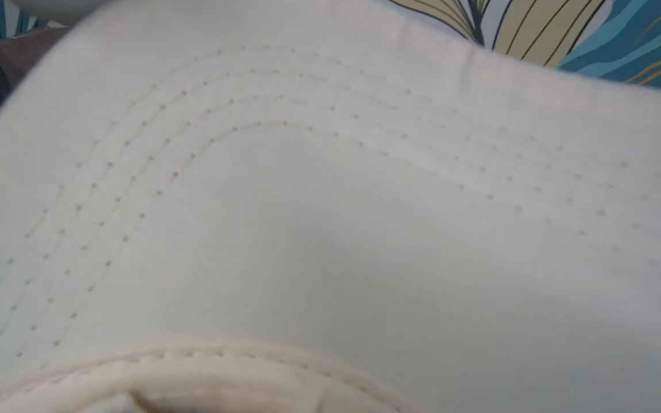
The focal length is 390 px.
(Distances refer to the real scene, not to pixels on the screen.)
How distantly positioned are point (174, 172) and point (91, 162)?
0.015 meters

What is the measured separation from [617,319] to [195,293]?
0.070m

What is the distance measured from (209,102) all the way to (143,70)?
0.013 m

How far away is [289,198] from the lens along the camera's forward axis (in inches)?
2.98

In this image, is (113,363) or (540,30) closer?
(113,363)

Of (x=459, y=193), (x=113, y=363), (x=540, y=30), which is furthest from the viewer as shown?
(x=540, y=30)

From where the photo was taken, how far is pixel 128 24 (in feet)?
0.232

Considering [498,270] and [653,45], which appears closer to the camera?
[498,270]

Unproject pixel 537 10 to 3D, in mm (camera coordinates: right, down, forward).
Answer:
(213, -193, 497)

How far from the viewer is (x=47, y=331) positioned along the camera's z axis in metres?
0.057

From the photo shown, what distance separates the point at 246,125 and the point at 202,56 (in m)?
0.015

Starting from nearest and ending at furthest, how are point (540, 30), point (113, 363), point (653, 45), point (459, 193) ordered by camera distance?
point (113, 363) → point (459, 193) → point (653, 45) → point (540, 30)

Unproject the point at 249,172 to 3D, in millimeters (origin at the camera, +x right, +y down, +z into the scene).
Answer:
(-16, -6, 74)

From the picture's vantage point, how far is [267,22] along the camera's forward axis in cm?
8.1

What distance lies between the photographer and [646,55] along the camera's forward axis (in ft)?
1.558

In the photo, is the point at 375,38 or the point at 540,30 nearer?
the point at 375,38

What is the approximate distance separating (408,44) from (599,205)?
4.5 centimetres

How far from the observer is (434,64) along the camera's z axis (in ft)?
0.293

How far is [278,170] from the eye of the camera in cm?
7.6

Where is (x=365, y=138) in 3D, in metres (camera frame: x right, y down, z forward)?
(0.006, -0.012, 0.082)

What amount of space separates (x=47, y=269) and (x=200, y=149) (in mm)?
34

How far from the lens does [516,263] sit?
0.077 metres

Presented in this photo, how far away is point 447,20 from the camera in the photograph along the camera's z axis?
541 mm
